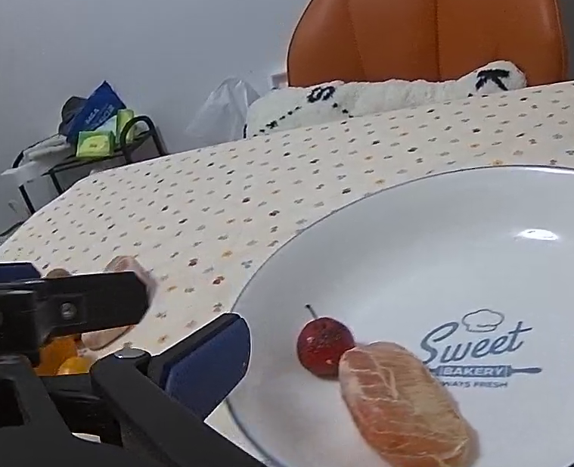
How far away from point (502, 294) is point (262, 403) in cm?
12.3

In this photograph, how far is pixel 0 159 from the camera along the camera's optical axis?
2.403 meters

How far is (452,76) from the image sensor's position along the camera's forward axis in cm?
80.2

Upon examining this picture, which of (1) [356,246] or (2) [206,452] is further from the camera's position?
(1) [356,246]

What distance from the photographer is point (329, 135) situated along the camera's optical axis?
53.6cm

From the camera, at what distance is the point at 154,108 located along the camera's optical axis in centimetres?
203.6

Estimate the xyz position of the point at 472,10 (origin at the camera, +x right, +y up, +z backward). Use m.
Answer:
(0.258, 0.321, -0.735)

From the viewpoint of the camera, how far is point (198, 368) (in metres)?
0.112

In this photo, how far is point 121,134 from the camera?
190.5 centimetres

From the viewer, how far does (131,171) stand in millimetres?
644

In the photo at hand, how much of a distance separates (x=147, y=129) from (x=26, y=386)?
2014 millimetres

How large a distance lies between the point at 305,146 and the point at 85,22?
175.0cm

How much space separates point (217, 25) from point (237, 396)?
1778 millimetres

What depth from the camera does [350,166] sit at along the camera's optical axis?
17.92 inches

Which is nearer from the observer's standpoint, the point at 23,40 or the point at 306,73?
the point at 306,73

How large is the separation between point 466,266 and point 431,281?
20 millimetres

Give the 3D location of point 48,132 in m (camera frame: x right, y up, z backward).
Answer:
(-1.039, 0.399, -2.236)

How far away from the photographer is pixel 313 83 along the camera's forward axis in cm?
89.3

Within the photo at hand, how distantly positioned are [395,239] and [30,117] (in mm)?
2316

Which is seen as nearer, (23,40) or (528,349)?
(528,349)

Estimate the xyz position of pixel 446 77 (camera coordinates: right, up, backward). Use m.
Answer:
(0.239, 0.238, -0.812)

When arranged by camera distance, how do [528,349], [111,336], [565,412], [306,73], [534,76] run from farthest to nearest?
1. [306,73]
2. [534,76]
3. [111,336]
4. [528,349]
5. [565,412]

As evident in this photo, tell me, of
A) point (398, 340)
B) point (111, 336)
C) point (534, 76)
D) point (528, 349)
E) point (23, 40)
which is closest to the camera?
point (528, 349)
